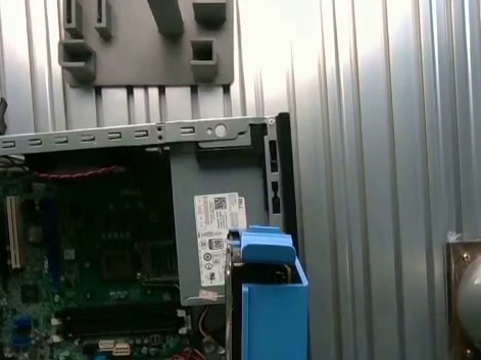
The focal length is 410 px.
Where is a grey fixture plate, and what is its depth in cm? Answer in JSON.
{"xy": [136, 56], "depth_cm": 49.0}
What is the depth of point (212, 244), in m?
0.343
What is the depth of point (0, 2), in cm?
49.3
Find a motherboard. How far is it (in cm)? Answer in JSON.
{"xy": [82, 245], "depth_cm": 48.4}
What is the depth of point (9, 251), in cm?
47.8
